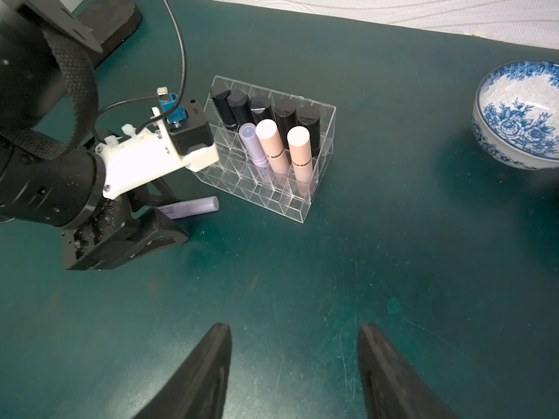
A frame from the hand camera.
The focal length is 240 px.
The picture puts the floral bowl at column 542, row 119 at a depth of 24.6cm.
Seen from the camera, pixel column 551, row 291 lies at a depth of 21.0cm.
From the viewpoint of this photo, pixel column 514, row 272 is 22.0cm away.
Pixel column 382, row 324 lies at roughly 22.2cm from the camera.
